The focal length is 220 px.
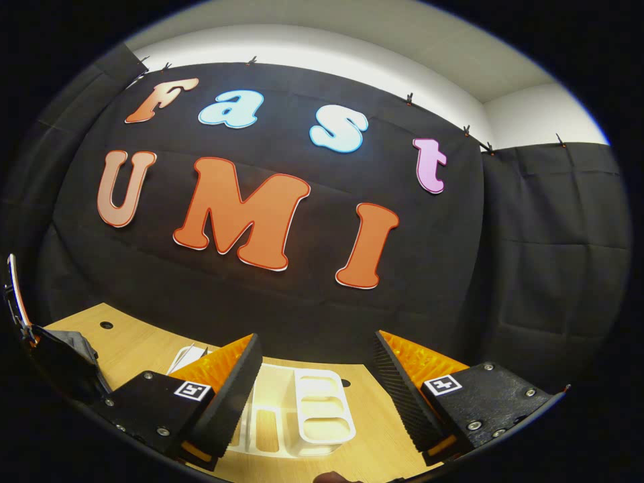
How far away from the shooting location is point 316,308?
0.64 meters

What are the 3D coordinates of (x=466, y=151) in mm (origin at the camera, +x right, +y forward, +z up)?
(666, 737, 470)

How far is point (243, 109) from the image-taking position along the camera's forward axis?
0.55m

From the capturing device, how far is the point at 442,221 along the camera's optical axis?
709mm

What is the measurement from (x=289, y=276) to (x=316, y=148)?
445 mm

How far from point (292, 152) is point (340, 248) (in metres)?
0.36

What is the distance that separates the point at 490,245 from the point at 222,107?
1225 millimetres

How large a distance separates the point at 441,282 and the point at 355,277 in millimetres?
371

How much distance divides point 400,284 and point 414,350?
0.63m

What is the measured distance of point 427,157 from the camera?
682 millimetres

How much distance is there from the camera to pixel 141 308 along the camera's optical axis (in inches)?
20.83

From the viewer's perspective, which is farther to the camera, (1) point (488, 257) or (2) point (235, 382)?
(1) point (488, 257)

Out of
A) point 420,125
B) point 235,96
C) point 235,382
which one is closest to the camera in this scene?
point 235,382

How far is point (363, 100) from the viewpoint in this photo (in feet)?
2.06

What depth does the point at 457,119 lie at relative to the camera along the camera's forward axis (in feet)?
2.43

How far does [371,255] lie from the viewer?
0.66 meters

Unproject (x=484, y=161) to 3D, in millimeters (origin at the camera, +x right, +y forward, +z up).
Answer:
(807, 768, 454)

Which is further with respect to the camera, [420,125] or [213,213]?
[420,125]

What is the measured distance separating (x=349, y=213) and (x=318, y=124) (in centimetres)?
34.6

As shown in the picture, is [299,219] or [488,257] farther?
[488,257]

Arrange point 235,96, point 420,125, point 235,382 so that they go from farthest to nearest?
point 420,125 > point 235,96 > point 235,382

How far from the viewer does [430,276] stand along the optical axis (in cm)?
71.3

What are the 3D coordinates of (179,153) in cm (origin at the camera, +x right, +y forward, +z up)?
(-44.4, 51.5, 32.2)
